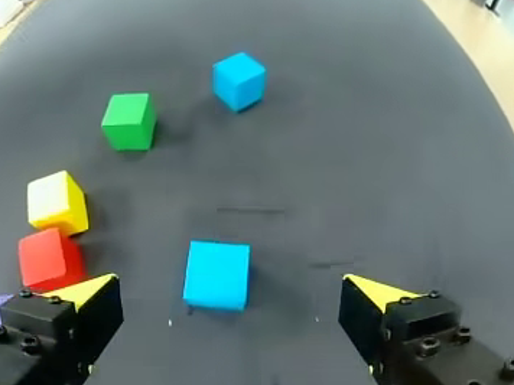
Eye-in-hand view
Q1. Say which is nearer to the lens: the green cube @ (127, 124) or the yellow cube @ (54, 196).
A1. The yellow cube.

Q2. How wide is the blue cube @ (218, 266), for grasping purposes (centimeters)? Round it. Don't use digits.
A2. Three centimetres.

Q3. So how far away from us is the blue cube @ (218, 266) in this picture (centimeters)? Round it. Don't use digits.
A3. Fourteen centimetres.

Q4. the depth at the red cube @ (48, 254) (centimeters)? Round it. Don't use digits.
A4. Fourteen centimetres.

